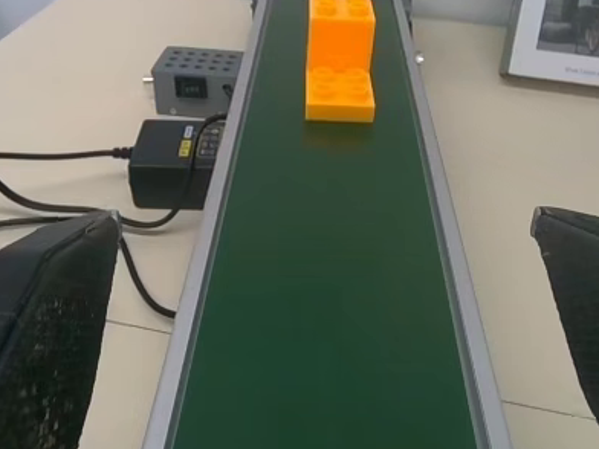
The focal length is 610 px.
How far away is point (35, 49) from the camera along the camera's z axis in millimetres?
493

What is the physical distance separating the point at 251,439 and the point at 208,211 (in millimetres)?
96

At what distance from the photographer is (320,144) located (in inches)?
10.69

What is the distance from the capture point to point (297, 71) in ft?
1.058

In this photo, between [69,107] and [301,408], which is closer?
[301,408]

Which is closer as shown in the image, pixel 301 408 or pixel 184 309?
pixel 301 408

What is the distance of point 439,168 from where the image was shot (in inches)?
10.29

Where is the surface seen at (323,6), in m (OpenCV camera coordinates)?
(0.011, -0.106, 0.287)

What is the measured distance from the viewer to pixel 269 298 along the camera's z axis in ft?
0.661

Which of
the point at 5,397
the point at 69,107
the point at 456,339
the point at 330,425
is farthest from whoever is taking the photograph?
the point at 69,107

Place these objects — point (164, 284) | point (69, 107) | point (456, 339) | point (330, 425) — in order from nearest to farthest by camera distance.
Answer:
point (330, 425)
point (456, 339)
point (164, 284)
point (69, 107)

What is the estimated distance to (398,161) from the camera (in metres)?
0.263

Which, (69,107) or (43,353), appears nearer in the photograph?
(43,353)

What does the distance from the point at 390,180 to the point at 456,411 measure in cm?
10.6

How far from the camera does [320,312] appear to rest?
19.8 cm

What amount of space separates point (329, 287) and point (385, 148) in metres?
0.089

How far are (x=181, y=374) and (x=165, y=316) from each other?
0.363 ft

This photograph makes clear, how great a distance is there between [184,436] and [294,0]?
31.9cm

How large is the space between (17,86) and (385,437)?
400 millimetres

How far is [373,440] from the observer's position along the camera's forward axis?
16.5 cm

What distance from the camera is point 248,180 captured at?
249 mm

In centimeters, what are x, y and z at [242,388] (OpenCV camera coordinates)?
(-1.6, 4.6, 17.5)

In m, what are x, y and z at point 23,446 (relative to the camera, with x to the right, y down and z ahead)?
(-0.029, 0.024, 0.065)
